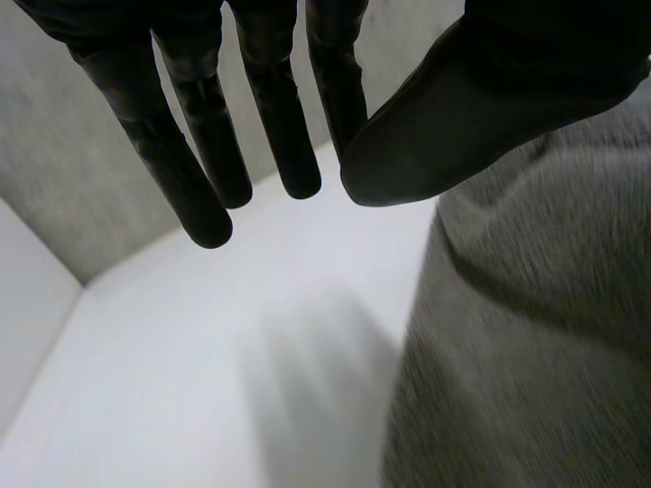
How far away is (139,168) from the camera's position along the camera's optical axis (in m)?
0.656

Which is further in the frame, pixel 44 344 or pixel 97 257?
pixel 97 257

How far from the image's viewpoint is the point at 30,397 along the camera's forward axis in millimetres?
424

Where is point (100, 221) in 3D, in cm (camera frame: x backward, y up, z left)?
(-66.4, 4.4, 37.9)

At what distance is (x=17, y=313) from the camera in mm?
495

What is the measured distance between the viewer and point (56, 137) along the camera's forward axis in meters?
0.606

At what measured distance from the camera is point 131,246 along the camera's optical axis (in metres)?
0.692

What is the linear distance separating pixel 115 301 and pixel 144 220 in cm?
19.2

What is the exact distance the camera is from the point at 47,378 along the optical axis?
1.436 ft

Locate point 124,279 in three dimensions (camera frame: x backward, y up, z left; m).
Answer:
(-0.601, -0.048, 0.305)

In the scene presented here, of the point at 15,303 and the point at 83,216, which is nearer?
the point at 15,303

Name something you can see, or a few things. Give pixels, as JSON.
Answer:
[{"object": "towel", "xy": [529, 337]}]

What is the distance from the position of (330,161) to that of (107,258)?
0.419 metres

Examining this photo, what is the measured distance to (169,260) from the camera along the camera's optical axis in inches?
22.61

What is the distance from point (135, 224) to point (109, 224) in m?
0.041

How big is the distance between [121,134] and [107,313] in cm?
29.4

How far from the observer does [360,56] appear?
2.321 ft

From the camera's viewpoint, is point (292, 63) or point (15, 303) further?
point (292, 63)
